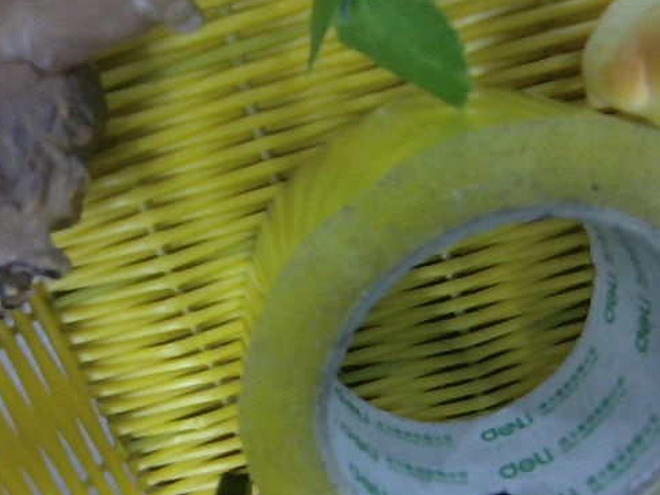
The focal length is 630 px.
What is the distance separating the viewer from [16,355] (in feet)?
0.481

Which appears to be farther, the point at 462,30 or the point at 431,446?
the point at 431,446

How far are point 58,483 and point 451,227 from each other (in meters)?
0.114

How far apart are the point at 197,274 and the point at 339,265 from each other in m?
0.057

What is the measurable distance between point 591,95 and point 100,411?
14.4 centimetres

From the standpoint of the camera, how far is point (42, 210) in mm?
118

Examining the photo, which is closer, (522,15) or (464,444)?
(522,15)

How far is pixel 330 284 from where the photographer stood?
11.2 centimetres

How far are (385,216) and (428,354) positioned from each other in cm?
7.6

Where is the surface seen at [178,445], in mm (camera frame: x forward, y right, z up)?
(172, -42, -55)

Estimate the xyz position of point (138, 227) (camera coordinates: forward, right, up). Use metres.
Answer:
(0.151, -0.046, 0.005)

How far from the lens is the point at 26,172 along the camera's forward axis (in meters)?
0.114

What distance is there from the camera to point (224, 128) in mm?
145

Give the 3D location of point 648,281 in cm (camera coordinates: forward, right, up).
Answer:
(14.7, 7.4, -0.8)

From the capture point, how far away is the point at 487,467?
0.529ft

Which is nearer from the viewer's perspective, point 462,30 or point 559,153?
point 559,153

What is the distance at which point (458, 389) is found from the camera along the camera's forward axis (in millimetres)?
178

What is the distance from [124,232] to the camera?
15.2cm

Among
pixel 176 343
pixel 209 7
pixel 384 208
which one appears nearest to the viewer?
pixel 384 208

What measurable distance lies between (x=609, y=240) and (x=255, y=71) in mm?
94

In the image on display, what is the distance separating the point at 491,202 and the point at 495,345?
7.6 cm

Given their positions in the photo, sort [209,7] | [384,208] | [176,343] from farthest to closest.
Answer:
[176,343]
[209,7]
[384,208]

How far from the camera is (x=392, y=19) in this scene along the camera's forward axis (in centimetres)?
11.3
